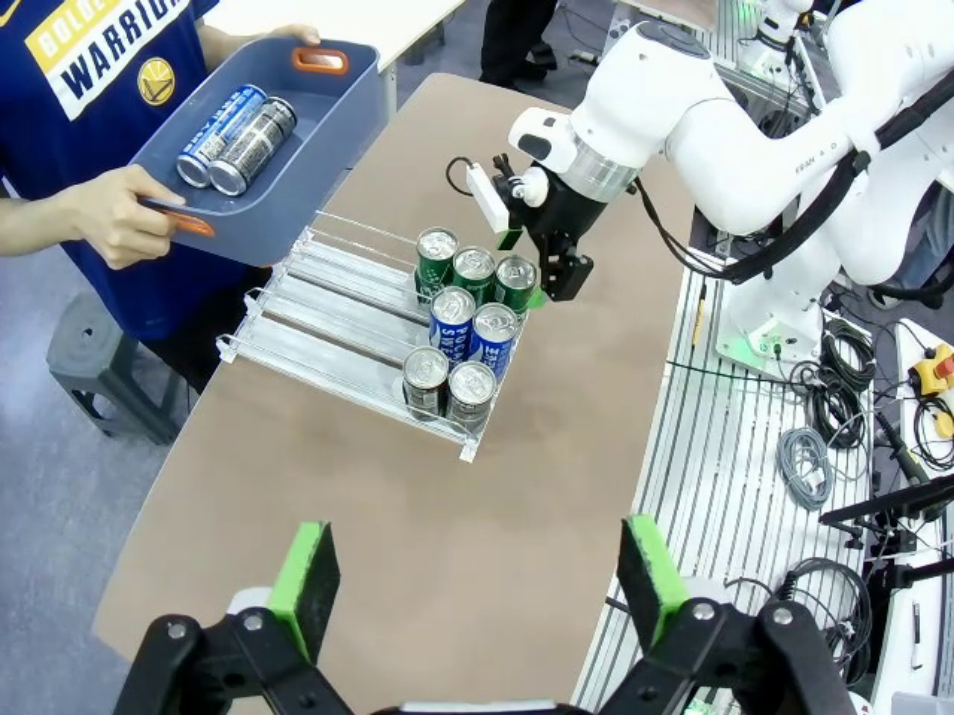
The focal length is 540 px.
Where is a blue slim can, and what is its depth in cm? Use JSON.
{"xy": [495, 321], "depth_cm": 60.4}
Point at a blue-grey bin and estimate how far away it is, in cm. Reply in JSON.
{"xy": [254, 227], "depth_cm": 45.5}
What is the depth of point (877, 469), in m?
0.876
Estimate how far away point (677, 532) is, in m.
0.791
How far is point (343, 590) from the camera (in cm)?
58.9
